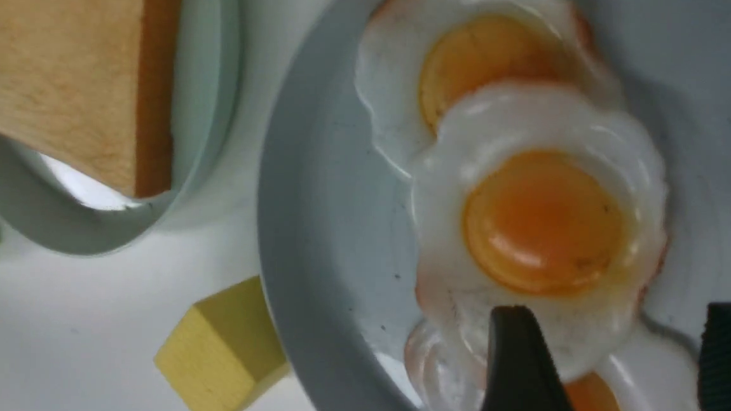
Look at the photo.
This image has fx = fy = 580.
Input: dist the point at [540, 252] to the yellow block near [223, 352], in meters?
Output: 0.111m.
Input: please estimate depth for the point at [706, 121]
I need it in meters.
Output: 0.144m.
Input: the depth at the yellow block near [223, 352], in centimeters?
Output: 19.6cm.
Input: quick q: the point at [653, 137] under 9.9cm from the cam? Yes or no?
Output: No.
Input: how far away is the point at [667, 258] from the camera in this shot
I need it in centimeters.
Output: 15.3cm.
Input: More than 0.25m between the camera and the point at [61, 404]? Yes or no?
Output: Yes.
